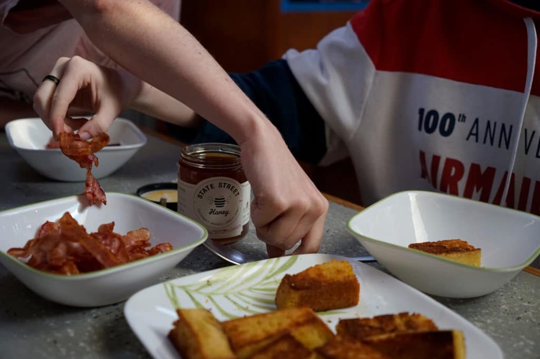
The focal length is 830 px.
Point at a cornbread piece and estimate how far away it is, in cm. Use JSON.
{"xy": [383, 325], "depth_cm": 70.4}
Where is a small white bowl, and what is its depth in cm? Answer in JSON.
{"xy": [63, 165], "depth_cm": 103.7}
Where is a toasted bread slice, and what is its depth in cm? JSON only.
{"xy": [420, 345], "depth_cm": 67.1}
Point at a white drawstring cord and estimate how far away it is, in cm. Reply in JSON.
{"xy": [526, 95], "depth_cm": 101.8}
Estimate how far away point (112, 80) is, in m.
0.909
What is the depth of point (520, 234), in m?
0.867
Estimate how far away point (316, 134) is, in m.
1.223
